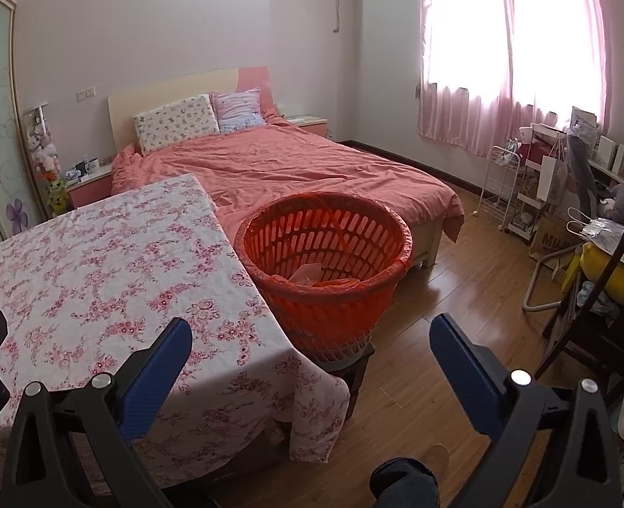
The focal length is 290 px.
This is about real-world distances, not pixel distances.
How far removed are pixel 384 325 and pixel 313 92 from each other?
8.482 ft

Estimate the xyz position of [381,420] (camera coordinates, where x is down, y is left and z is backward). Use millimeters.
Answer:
(557, -229, -826)

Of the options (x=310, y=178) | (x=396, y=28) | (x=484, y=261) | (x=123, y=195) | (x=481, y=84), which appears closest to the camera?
(x=123, y=195)

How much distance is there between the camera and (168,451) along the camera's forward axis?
24.9 cm

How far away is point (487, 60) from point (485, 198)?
3.821ft

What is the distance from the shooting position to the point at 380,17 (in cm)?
219.0

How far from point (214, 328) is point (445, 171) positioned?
270.4 cm

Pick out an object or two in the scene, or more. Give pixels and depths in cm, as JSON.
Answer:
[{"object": "orange slatted basket", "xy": [325, 259], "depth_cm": 61.6}, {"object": "salmon quilt", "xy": [295, 166], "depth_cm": 143.3}, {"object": "white rack", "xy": [502, 187], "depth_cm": 193.5}]

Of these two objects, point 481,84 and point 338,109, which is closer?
point 481,84

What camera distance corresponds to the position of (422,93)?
2.216m

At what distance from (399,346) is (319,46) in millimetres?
2929

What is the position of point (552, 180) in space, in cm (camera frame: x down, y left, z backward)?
(-40.7, -142.3, -121.2)

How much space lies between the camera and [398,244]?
44.8 centimetres

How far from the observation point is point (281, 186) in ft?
3.944

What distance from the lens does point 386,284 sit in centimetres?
35.0

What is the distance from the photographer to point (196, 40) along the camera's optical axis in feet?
5.980

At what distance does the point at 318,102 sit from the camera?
2.835 metres

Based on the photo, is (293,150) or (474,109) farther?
(474,109)
